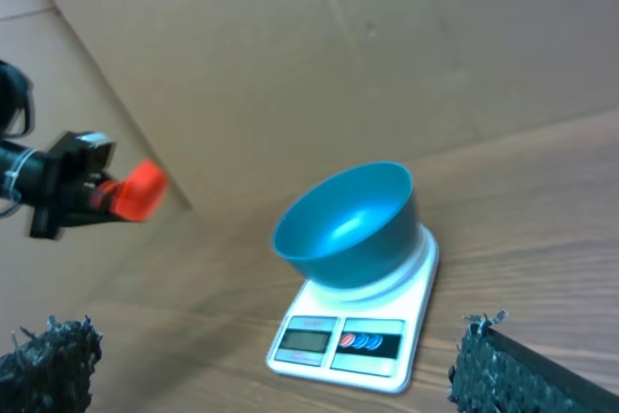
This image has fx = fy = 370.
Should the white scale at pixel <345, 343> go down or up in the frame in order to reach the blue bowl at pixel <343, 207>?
up
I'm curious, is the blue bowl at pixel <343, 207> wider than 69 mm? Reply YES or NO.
YES
